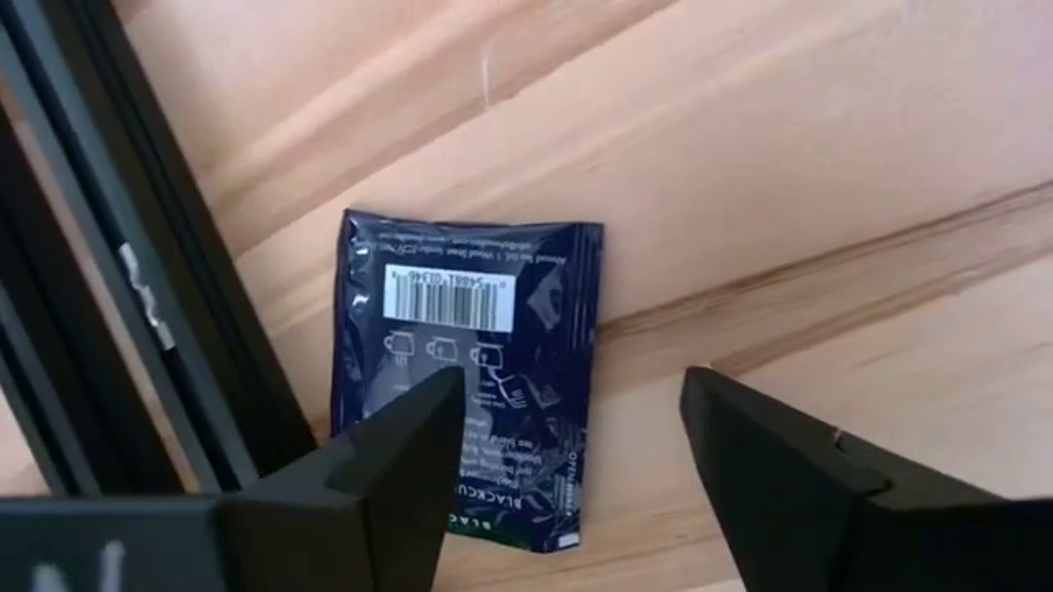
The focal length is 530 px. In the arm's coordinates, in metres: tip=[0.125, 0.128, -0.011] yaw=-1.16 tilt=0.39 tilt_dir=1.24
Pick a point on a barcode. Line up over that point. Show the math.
Barcode: pixel (436, 296)
Going straight down, the gripper lands at: (581, 392)
Error right in the picture ~ -0.031 m
Error up in the picture ~ 0.019 m
Picture right, in the arm's axes = (cos(yaw), sin(yaw)) = (cos(-1.16), sin(-1.16)) = (0.399, -0.917)
Picture up, in the arm's axes = (-sin(yaw), cos(yaw)) = (0.917, 0.399)
Move = error right * picture right + error up * picture up = -0.031 * (0.399, -0.917) + 0.019 * (0.917, 0.399) = (0.005, 0.036) m
Goal = tip + move = (0.125, 0.128) + (0.005, 0.036) = (0.130, 0.164) m
Distance to move = sqrt(0.005**2 + 0.036**2) = 0.036 m
Lined up before the move (within 0.02 m)? 0.036 >= 0.02, so no
